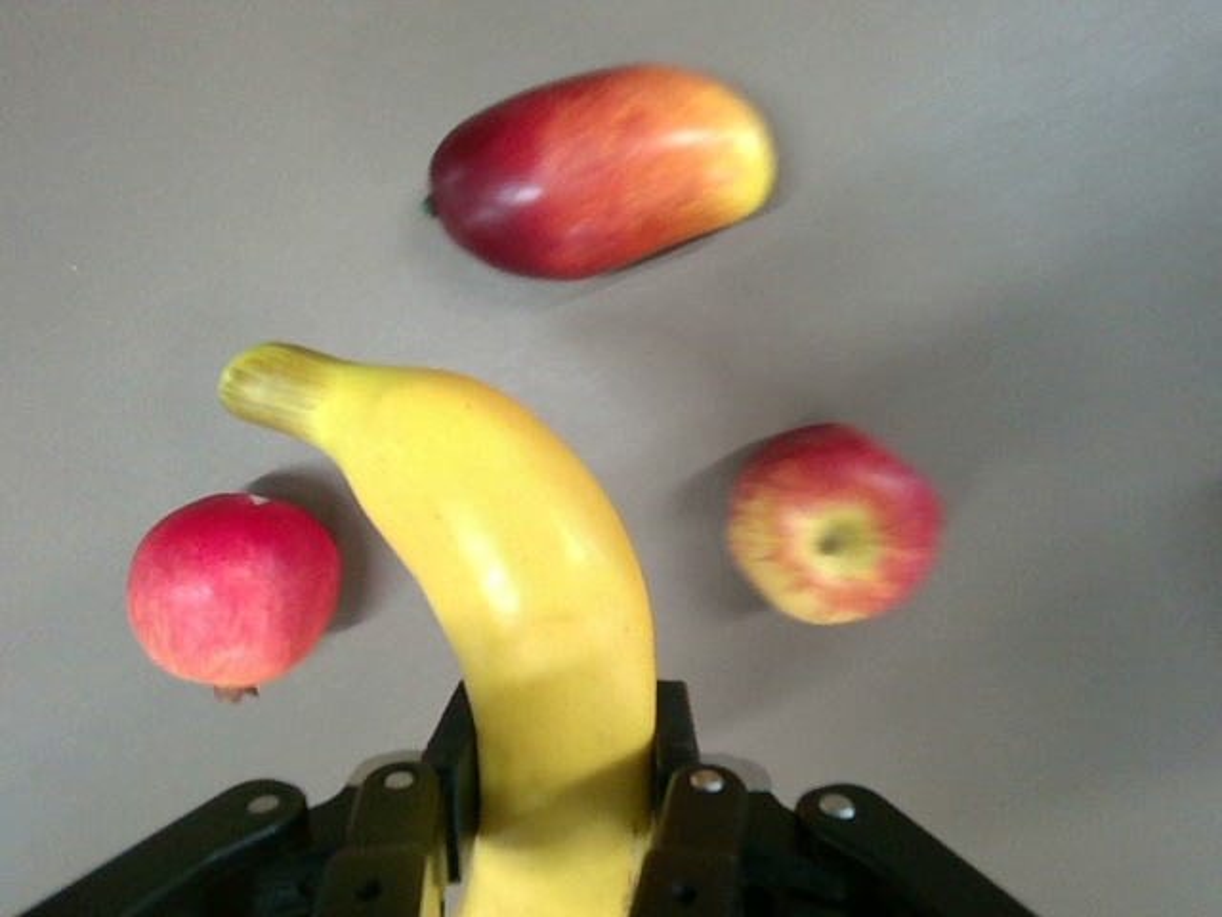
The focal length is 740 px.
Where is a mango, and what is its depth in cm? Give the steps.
Position in the image: (602, 170)
Endpoints: (436, 219), (769, 124)
Apparent size = √((769 - 436)² + (219 - 124)²) = 346 px
Real size ≈ 12.3 cm
Depth = focal length × real size / apparent size = 740 × 12.3 / 346 = 26.3 cm
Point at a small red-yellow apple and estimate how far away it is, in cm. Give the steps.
Position in the image: (835, 524)
Endpoints: (754, 456), (907, 597)
Apparent size = √((907 - 754)² + (597 - 456)²) = 208 px
Real size ≈ 7.3 cm
Depth = focal length × real size / apparent size = 740 × 7.3 / 208 = 26.0 cm
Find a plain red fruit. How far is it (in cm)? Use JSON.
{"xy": [233, 589], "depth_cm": 27.5}
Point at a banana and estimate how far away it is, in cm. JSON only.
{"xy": [516, 574], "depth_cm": 12.9}
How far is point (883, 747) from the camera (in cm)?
33.3
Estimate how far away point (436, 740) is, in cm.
13.4
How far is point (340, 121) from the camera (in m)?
0.301
